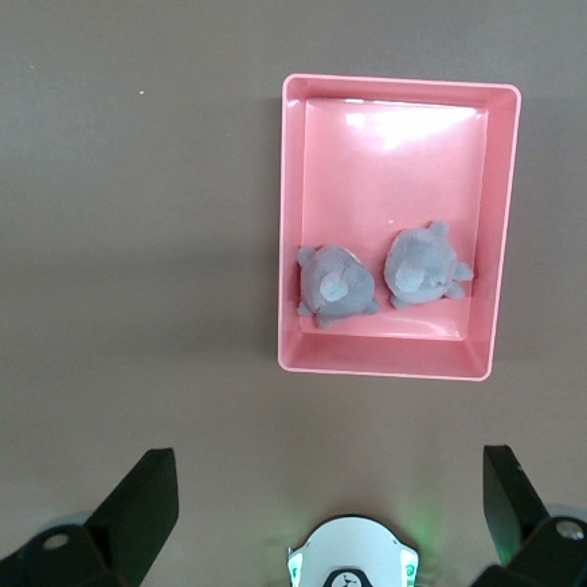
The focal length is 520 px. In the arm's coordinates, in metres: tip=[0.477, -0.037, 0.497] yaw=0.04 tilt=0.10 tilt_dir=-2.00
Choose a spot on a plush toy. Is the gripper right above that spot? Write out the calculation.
Plush toy: at (425, 270)
Spot straight below the gripper: (369, 232)
Error right in the picture ~ 0.064 m
Error up in the picture ~ -0.035 m
Picture right, in the arm's axes = (cos(yaw), sin(yaw)) = (cos(0.04), sin(0.04)) = (0.999, 0.040)
Picture up, in the arm's axes = (-sin(yaw), cos(yaw)) = (-0.040, 0.999)
Move = error right * picture right + error up * picture up = 0.064 * (0.999, 0.040) + (-0.035) * (-0.040, 0.999) = (0.065, -0.032) m
Target = tip + move = (0.477, -0.037) + (0.065, -0.032) = (0.542, -0.069) m
Length of the move = sqrt(0.065**2 + (-0.032)**2) = 0.072 m
Lined up (within 0.02 m)? 0.072 >= 0.02, so no
